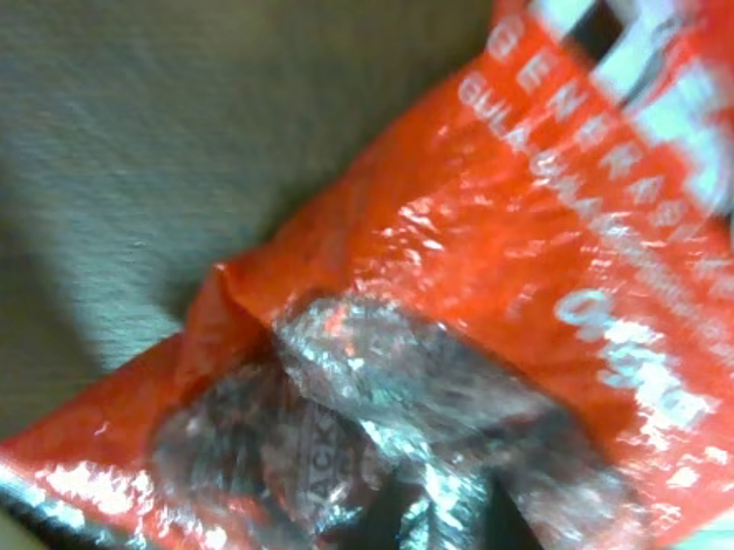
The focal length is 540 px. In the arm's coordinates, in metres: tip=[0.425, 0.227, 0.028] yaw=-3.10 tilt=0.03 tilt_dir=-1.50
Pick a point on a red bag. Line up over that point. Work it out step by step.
Red bag: pixel (630, 207)
Spot straight below the gripper: (438, 494)
Gap right in the picture ≈ 0.024 m
Gap up in the picture ≈ 0.053 m
Picture right, in the arm's axes = (cos(yaw), sin(yaw)) = (cos(-3.10), sin(-3.10)) = (-0.999, -0.042)
Picture up, in the arm's axes = (-sin(yaw), cos(yaw)) = (0.042, -0.999)
Move = gap right · picture right + gap up · picture up = 0.024 · (-0.999, -0.042) + 0.053 · (0.042, -0.999) = (-0.022, -0.054) m
New position = tip + move = (0.425, 0.227) + (-0.022, -0.054) = (0.403, 0.173) m
Distance to move = √((-0.022)² + (-0.054)²) = 0.058 m
Already lined up (within 0.02 m)? 0.058 ≥ 0.02, so no
